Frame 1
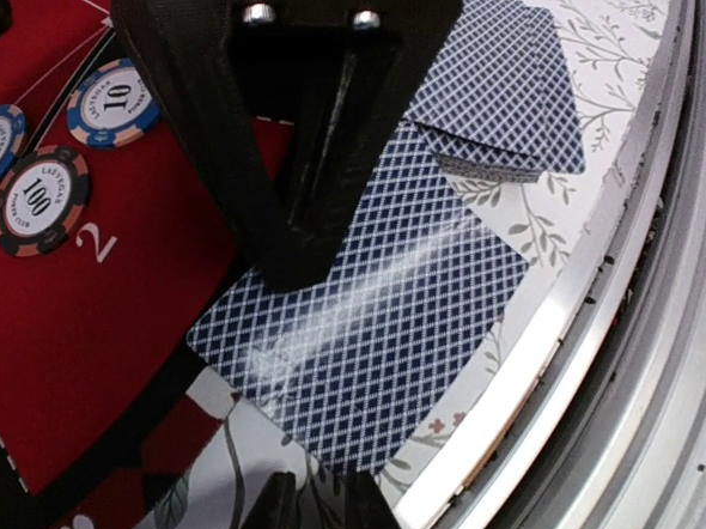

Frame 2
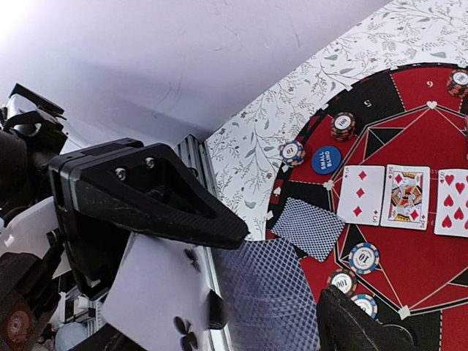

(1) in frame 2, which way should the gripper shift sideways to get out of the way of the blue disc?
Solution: Left.
